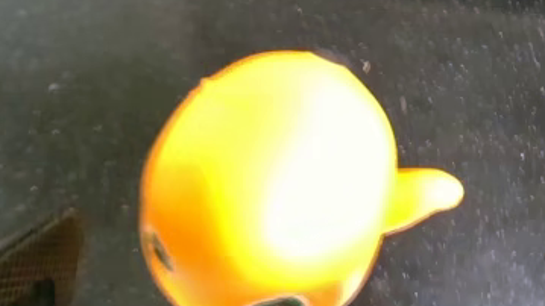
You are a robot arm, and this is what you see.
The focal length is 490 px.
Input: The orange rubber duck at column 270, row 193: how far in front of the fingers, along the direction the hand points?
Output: 9mm
